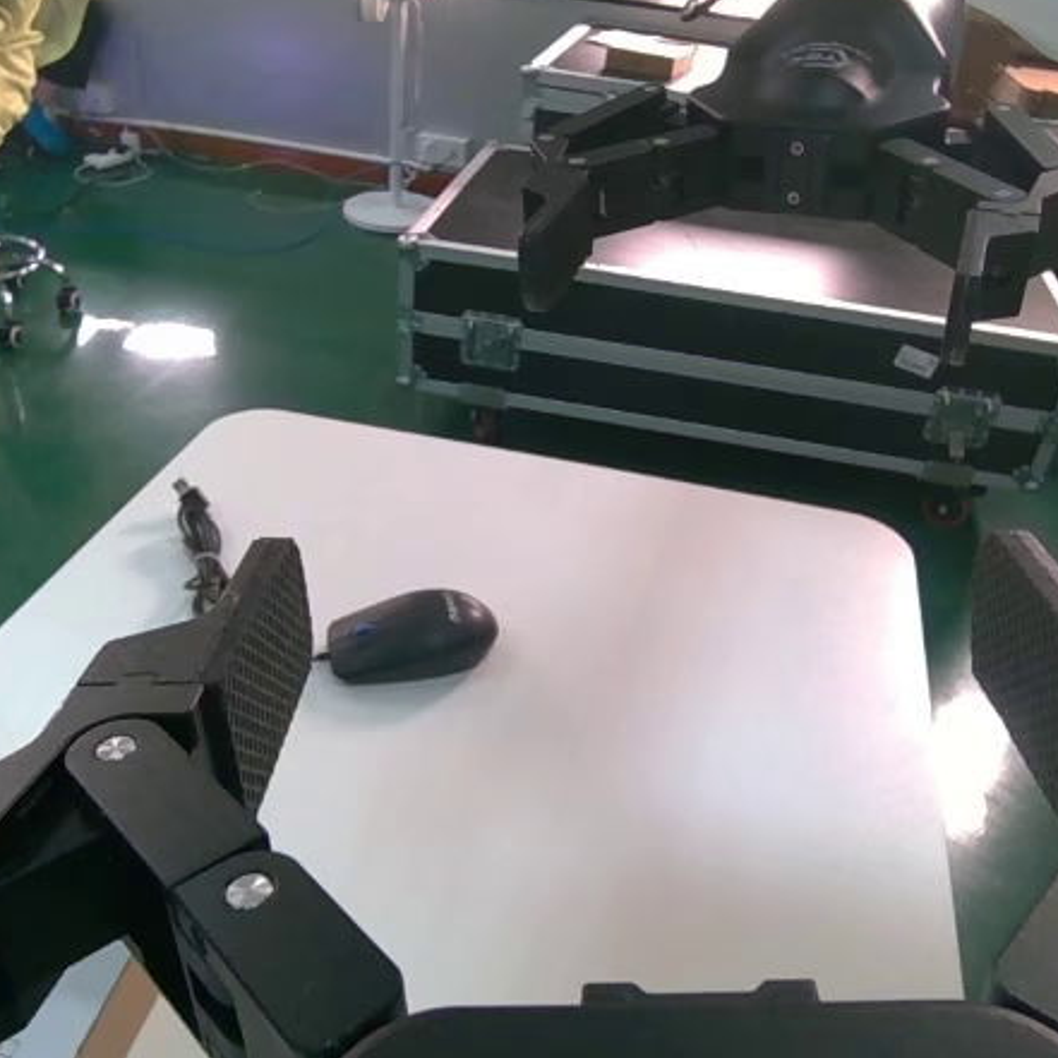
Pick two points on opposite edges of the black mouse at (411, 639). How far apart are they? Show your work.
Actual span ≈ 5.1 cm
Edge pixels: (404, 596), (418, 678)
Span in pixels = √((418 - 404)² + (678 - 596)²) = 83 px
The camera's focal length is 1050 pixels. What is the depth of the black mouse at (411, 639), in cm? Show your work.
Distance = focal length · actual span / span in pixels = 1050 · 5.1 / 83 = 64.5 cm
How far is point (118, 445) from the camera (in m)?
2.080
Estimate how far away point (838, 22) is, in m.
0.314
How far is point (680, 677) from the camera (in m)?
0.655
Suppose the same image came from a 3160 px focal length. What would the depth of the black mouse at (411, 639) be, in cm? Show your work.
Distance = focal length · actual span / span in pixels = 3160 · 5.1 / 83 = 194.2 cm
